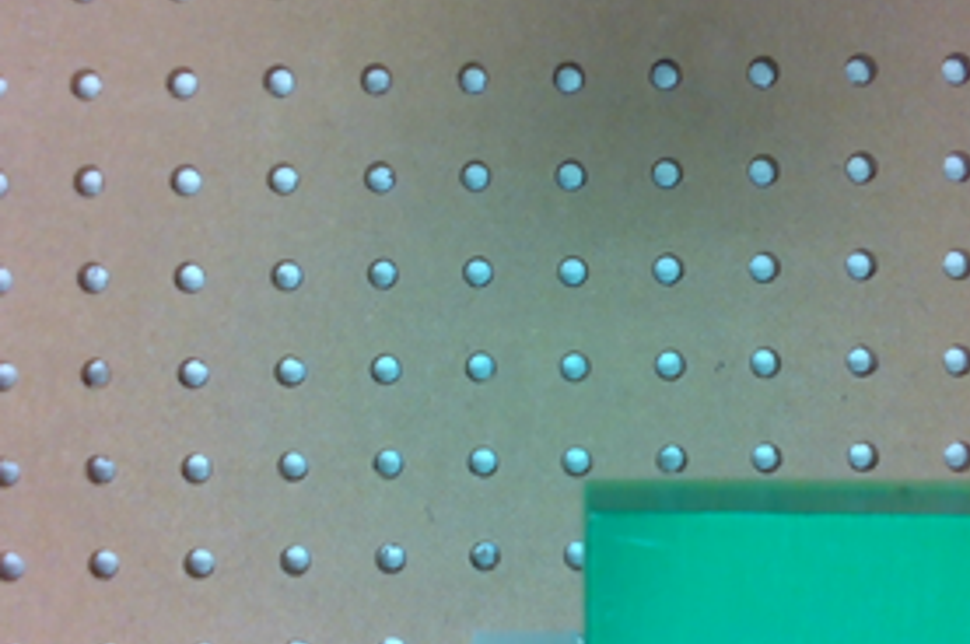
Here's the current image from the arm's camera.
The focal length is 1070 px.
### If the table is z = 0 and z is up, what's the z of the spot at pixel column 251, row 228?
~0.0 cm

